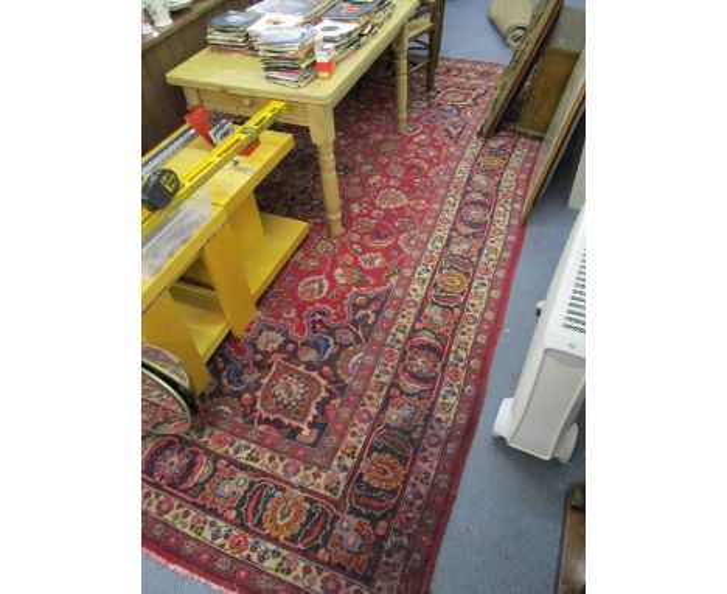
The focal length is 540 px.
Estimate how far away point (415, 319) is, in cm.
216.5
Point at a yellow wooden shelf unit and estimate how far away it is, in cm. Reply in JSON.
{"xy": [219, 258], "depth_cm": 188.3}
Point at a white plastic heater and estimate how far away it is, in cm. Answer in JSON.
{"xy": [552, 364], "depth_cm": 130.4}
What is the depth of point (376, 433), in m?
1.850
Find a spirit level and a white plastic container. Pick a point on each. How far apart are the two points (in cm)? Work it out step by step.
Spirit level: at (204, 164), depth: about 181.6 cm
White plastic container: at (174, 232), depth: about 175.3 cm
Offset in the image plane: about 24.7 cm
Depth offset = 181.6 - 175.3 = 6.3 cm
Straight-line distance = sqrt(offset in the image plane^2 + depth offset^2) = sqrt(24.7^2 + 6.3^2) = 25.5 cm
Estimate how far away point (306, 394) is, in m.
1.962
